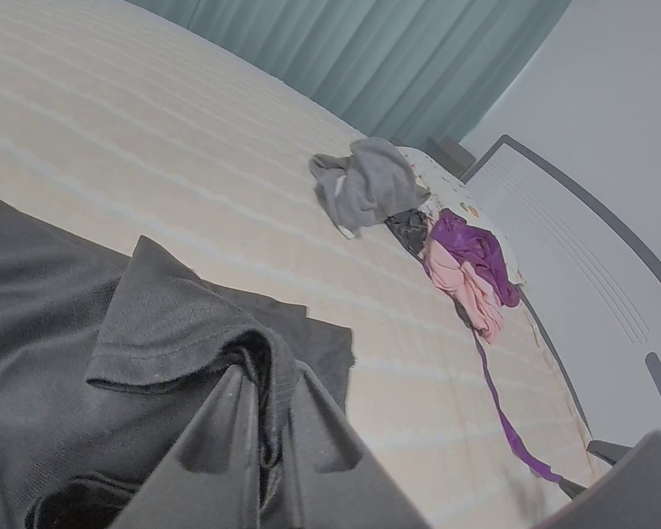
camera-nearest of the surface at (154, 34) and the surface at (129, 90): surface at (129, 90)
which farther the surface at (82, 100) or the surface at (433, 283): surface at (433, 283)
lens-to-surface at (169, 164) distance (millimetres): 268
